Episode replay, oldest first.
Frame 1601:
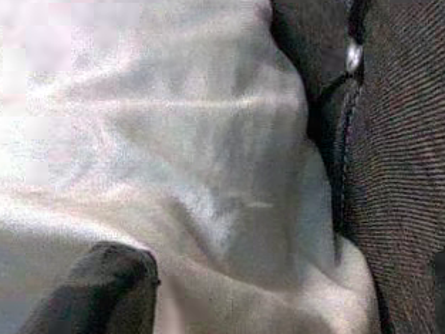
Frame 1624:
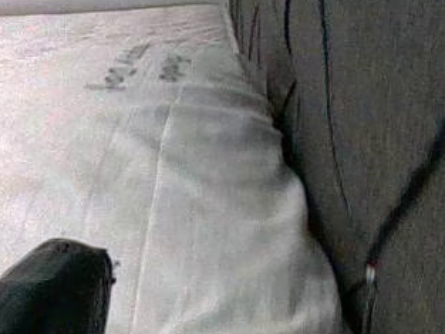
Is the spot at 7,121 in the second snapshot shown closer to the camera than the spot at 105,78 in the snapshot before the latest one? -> No.
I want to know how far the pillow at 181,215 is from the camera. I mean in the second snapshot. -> 31.0 cm.
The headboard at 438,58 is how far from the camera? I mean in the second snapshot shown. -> 16.2 cm.
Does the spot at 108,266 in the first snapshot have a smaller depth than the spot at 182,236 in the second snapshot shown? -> Yes.
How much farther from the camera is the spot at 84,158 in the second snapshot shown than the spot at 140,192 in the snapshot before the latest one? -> 20.5 cm.
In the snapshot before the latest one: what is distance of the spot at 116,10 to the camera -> 22.0 cm.
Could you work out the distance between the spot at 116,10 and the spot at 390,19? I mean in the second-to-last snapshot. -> 10.2 cm.
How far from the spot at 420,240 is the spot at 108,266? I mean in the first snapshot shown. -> 9.1 cm.
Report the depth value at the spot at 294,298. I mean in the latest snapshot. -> 25.3 cm.
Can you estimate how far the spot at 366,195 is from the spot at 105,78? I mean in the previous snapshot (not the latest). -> 9.1 cm.
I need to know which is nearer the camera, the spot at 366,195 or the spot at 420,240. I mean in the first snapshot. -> The spot at 420,240.
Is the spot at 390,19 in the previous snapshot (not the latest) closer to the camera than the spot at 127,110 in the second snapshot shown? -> Yes.
